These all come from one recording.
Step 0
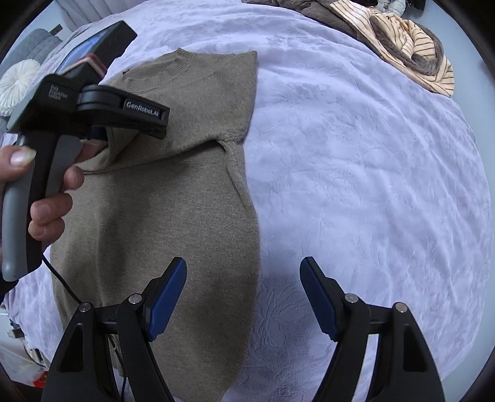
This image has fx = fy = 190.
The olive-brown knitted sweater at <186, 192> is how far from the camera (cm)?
21.7cm
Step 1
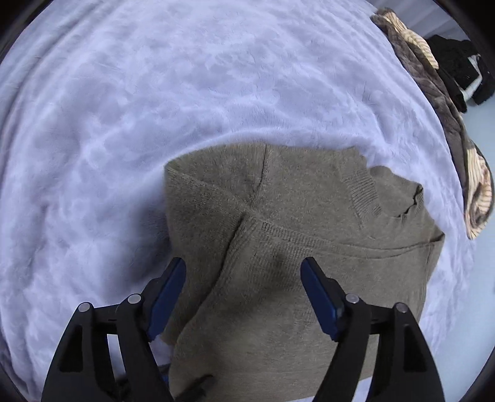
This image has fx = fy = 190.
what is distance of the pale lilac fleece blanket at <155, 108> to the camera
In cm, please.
15.2cm
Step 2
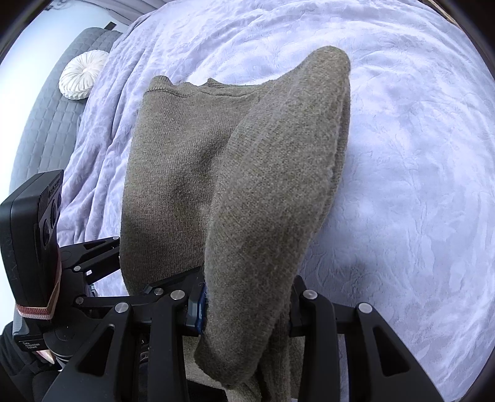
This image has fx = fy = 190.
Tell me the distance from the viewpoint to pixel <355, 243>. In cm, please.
15.7cm
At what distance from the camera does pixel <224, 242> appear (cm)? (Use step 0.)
20.1cm
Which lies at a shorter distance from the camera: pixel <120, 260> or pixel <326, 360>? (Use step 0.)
pixel <326, 360>
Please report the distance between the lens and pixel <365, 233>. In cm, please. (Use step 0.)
19.3cm
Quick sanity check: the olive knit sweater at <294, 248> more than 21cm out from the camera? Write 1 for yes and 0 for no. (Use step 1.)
0
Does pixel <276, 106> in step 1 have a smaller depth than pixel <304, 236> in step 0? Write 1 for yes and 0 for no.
1
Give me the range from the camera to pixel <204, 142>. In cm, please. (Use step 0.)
22.5cm
